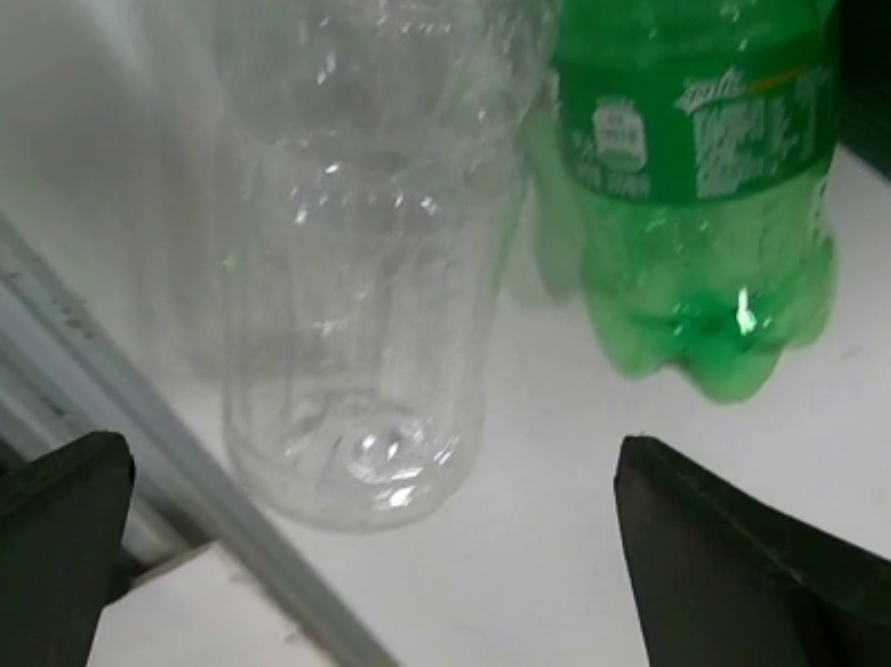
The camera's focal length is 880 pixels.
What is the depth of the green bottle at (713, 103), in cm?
17.4
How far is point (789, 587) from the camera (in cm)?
8.3
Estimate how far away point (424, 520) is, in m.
0.30
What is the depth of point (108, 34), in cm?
18.0
